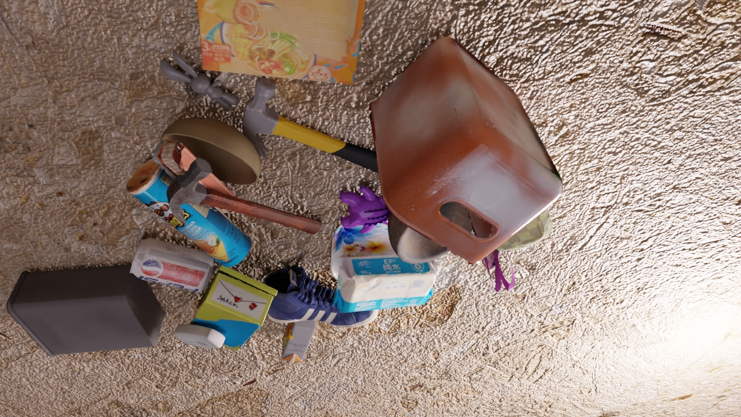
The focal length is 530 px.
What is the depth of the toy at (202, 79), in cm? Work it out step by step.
Edges: (163, 59), (231, 107)
Real size across the line of sight ~ 11.8 cm
Size in pixels = sqrt((231 - 163)**2 + (107 - 59)**2) = 83 px
Distance from the camera = focal length * real size / size in pixels = 530 * 11.8 / 83 = 75.3 cm
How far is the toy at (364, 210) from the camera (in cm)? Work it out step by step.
Edges: (341, 218), (388, 217)
Real size across the line of sight ~ 8.2 cm
Size in pixels = sqrt((388 - 341)**2 + (218 - 217)**2) = 47 px
Distance from the camera = focal length * real size / size in pixels = 530 * 8.2 / 47 = 92.5 cm
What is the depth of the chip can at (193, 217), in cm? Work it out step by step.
Edges: (134, 171), (244, 257)
Real size across the line of sight ~ 23.7 cm
Size in pixels = sqrt((244 - 134)**2 + (257 - 171)**2) = 140 px
Distance from the camera = focal length * real size / size in pixels = 530 * 23.7 / 140 = 89.7 cm
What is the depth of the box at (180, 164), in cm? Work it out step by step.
Edges: (168, 139), (229, 195)
Real size across the line of sight ~ 12.6 cm
Size in pixels = sqrt((229 - 168)**2 + (195 - 139)**2) = 83 px
Distance from the camera = focal length * real size / size in pixels = 530 * 12.6 / 83 = 80.5 cm
